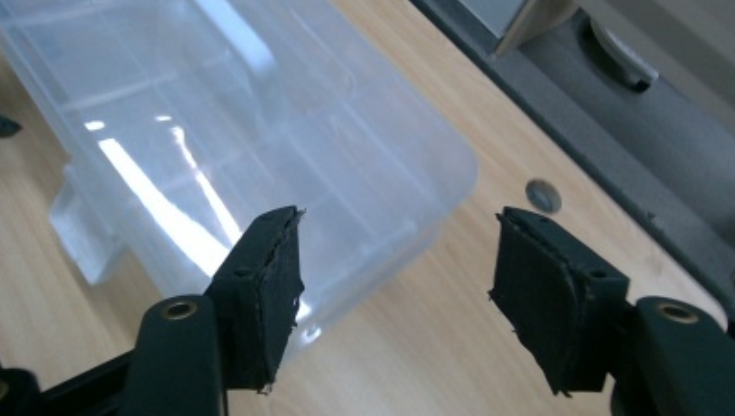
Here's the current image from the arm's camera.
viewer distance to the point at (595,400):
38 centimetres
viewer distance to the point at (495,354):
38 centimetres
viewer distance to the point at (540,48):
168 centimetres
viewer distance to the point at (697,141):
165 centimetres
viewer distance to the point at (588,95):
161 centimetres
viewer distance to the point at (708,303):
47 centimetres
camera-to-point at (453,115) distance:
51 centimetres
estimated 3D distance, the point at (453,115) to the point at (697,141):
171 centimetres
